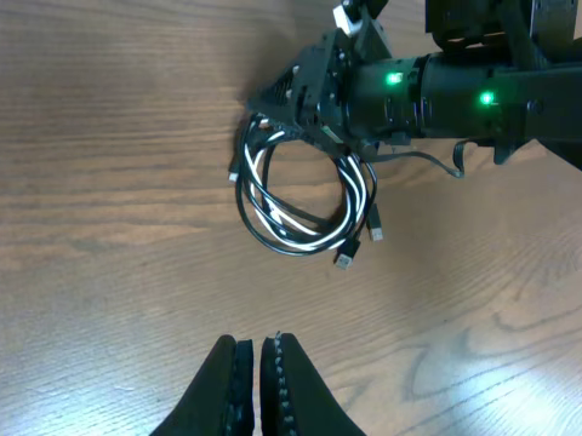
Does the spot at pixel [534, 29] or the spot at pixel [212, 198] sit farther from the camera?
spot at pixel [212, 198]

Does the spot at pixel [135, 377] fall at a range of less than 200 millimeters from the camera? (Y/N)
N

Check which of the spot at pixel [321, 172] and the spot at pixel [143, 211] is farther from the camera.
spot at pixel [321, 172]

the spot at pixel [68, 63] further from lens than the spot at pixel [528, 290]
(Y/N)
N

Distance, the spot at pixel [68, 63] to the spot at pixel [135, 377]? Give it in mm.
251

Please compute the straight-line distance between the spot at pixel [528, 290] and the spot at pixel [143, 211]. Give it in mm.
517

Can you estimate how far the spot at pixel [534, 29] is from the spot at pixel [212, 198]? Give it in mm.
247

